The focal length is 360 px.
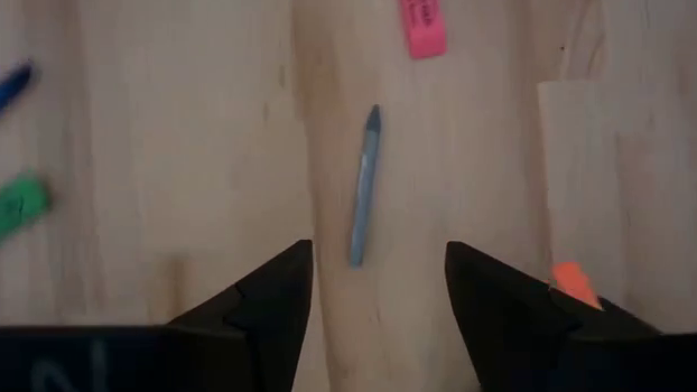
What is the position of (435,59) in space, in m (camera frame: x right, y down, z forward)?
(0.051, -0.080, 0.212)

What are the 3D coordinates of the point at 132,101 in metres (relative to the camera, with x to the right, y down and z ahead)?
(-0.116, -0.051, 0.195)

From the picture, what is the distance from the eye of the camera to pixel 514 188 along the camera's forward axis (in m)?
0.217

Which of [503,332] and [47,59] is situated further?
[47,59]

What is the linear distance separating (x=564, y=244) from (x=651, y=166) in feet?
0.256

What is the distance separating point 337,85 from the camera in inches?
8.12

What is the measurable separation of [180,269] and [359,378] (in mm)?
117

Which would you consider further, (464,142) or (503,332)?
(464,142)

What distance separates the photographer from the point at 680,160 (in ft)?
0.750

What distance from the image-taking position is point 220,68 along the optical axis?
7.87 inches

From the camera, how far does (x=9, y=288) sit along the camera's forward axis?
0.618 feet

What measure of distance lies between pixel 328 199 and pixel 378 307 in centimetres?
6.8

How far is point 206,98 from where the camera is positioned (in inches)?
7.84

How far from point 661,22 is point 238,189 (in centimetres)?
28.3

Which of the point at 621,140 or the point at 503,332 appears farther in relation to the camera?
the point at 621,140

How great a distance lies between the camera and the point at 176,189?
19.7cm

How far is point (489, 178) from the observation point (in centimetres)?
21.5

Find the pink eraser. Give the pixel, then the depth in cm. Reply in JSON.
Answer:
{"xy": [419, 25], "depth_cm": 20.7}
